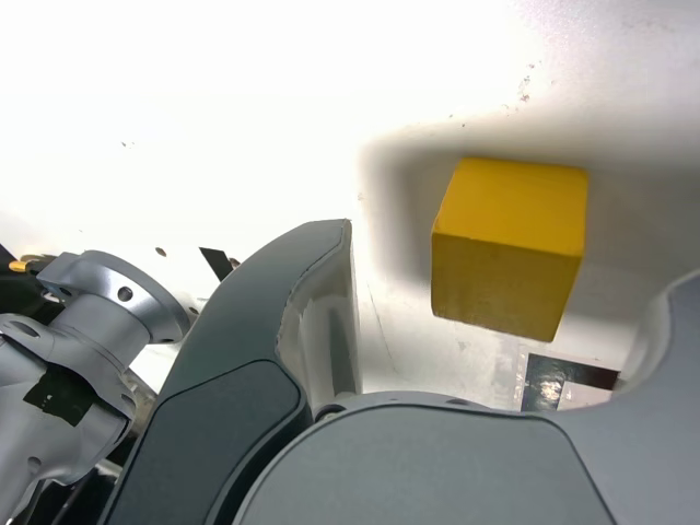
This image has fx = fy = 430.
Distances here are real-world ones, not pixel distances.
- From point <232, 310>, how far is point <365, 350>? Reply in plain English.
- From point <232, 310> to point <365, 350> it is 19.4 cm.
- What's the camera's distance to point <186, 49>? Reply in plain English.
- Looking through the camera, point <186, 49> is about 16.2 cm away.
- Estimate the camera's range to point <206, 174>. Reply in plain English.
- The z-distance from the camera to point <206, 174> is 21.0 cm.
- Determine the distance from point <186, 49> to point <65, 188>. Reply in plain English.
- The distance from point <186, 49> to point <65, 188> is 17.2 cm.
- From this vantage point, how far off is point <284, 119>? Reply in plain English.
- The estimated depth of point <284, 119> from the camera is 16.8 cm.
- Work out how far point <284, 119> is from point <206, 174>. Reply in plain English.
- Going straight from point <284, 119> to point <206, 174> covers 6.4 cm.
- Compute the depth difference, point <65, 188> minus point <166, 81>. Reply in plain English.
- Relative to the camera, point <65, 188> is deeper than point <166, 81> by 10.0 cm.
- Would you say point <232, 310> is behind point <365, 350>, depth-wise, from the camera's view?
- No.
